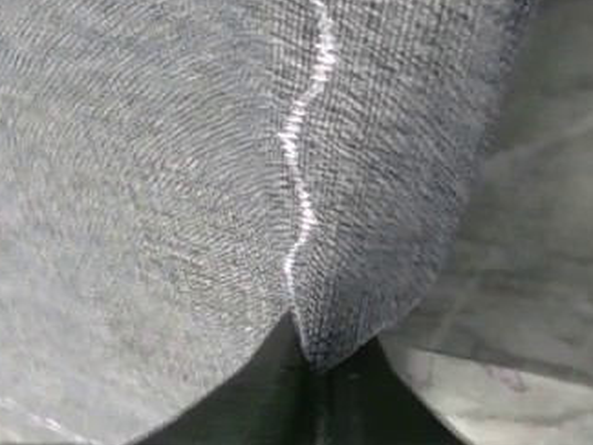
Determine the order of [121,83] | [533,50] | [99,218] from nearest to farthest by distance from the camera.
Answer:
[533,50], [121,83], [99,218]

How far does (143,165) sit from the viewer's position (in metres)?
0.148

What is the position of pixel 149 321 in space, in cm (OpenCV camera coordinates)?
(-3.8, 2.6, 19.3)

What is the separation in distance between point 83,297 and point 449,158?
0.133m

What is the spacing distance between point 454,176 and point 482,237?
0.067 feet

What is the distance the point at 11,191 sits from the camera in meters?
0.182

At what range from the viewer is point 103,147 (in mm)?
151

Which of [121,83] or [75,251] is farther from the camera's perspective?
[75,251]

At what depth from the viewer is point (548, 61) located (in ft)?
0.300

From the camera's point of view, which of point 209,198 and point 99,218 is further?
point 99,218

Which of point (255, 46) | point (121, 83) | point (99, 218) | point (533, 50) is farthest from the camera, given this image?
point (99, 218)

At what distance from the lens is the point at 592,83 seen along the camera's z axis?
3.56 inches

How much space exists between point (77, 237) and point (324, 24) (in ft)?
0.341

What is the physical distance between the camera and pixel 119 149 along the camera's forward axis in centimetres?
14.9

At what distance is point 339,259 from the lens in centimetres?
11.0

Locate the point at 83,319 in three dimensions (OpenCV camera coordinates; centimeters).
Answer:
(-6.1, 2.8, 21.1)

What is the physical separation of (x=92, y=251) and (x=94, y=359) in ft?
0.191

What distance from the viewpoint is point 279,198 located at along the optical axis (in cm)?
13.2

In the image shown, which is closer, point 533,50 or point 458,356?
point 533,50

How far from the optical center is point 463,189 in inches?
4.00

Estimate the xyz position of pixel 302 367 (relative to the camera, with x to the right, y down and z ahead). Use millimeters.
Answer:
(1, 23, 114)
